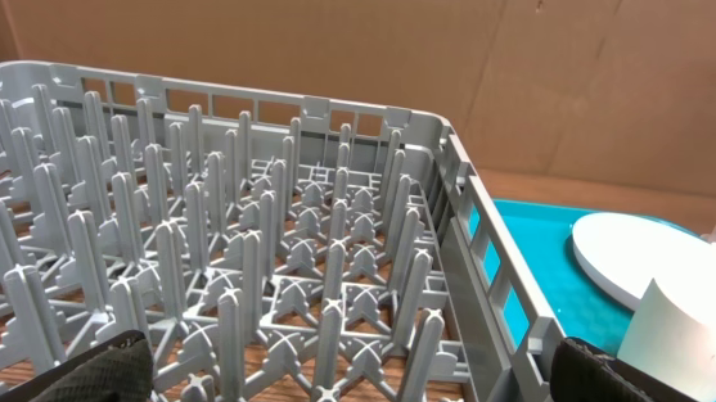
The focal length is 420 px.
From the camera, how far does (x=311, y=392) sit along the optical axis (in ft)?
0.83

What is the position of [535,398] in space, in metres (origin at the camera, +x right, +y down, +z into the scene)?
(0.088, 0.098, 0.205)

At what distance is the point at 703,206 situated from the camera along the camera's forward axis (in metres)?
0.64

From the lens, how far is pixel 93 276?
0.26m

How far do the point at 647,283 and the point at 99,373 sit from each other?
471 millimetres

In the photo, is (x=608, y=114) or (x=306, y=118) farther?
(x=608, y=114)

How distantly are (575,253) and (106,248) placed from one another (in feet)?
1.40

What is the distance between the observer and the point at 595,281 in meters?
0.40

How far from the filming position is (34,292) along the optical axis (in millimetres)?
207

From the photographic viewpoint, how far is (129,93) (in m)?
0.49

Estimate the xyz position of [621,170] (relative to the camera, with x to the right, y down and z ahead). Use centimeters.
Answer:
(40.0, -4.7, 63.4)

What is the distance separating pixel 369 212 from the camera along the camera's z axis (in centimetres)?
43.8

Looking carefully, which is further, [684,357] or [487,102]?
[487,102]

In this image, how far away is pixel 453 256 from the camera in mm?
358

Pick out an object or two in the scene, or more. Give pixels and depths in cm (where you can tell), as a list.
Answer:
- grey rack (262, 231)
- plate (636, 252): 44.8 cm
- cup (701, 334): 24.2 cm

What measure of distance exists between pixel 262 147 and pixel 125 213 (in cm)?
21.4

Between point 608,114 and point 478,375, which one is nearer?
point 478,375

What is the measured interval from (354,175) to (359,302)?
0.23m
